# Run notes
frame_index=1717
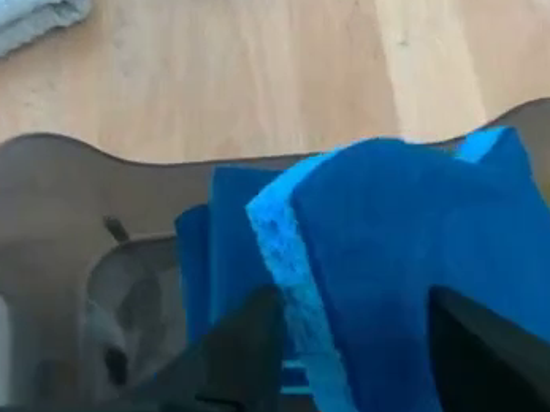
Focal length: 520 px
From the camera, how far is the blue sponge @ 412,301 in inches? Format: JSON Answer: {"value_in": 4.1}
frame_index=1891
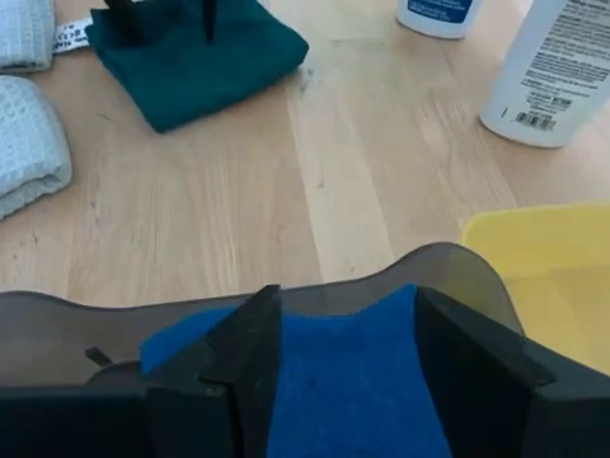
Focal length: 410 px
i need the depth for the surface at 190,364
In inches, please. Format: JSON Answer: {"value_in": 2.5}
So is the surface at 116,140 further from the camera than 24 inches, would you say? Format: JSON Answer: {"value": false}
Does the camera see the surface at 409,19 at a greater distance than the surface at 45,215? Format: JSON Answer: {"value": true}
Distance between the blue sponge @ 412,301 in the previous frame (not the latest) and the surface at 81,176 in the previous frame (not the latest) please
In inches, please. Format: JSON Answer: {"value_in": 6.7}
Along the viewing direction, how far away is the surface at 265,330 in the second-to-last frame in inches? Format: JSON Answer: {"value_in": 3.2}
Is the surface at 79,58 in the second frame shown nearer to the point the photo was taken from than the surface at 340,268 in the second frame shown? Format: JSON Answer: {"value": false}
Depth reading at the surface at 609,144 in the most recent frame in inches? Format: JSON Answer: {"value_in": 12.2}
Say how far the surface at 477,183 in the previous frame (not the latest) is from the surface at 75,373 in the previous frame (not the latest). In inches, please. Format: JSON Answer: {"value_in": 6.4}
